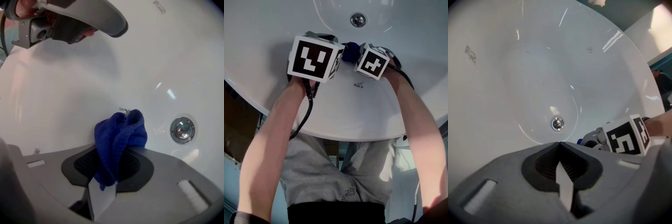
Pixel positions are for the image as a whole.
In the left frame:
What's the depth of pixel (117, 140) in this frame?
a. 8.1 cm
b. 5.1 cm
a
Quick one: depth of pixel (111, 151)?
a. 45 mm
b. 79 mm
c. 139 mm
b
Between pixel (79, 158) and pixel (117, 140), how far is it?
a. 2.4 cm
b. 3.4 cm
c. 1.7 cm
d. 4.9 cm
d
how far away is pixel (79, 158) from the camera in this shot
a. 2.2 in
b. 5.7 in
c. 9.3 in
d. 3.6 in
a
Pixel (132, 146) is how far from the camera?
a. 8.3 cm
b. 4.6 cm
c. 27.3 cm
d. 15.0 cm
a
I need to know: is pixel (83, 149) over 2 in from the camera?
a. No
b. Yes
b
